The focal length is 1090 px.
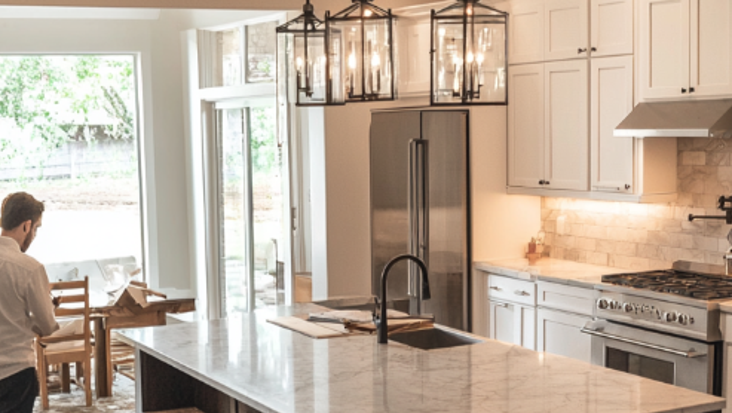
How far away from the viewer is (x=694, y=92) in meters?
5.82

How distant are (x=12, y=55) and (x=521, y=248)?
17.0ft

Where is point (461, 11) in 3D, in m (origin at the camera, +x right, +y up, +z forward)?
(0.32, 0.65, 3.69)

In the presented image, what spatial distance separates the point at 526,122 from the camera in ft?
23.0

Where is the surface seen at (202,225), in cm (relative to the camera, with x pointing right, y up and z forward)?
(-152, -17, 1017)

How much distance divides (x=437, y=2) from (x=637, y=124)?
2.28 metres

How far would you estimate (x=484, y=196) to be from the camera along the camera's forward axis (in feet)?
23.5

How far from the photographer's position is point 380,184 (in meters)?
7.42

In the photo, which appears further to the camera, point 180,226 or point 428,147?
point 180,226

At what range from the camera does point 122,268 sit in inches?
366

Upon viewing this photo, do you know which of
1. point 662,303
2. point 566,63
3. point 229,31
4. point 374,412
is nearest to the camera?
point 374,412

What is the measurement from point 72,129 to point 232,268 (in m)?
2.02

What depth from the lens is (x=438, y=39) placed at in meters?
3.71

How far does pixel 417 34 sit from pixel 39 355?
333 cm

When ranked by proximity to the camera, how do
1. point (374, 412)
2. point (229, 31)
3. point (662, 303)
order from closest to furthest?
1. point (374, 412)
2. point (662, 303)
3. point (229, 31)

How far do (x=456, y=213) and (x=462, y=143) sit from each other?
1.48ft

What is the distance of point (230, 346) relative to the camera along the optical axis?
4748 mm

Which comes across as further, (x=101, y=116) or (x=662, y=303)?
(x=101, y=116)

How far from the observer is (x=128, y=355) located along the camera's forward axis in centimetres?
825

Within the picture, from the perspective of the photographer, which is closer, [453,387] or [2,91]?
[453,387]

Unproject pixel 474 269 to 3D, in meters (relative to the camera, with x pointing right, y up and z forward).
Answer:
(0.71, -0.41, 7.14)

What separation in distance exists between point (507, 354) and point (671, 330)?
1445mm

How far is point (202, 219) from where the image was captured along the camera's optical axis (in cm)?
1015
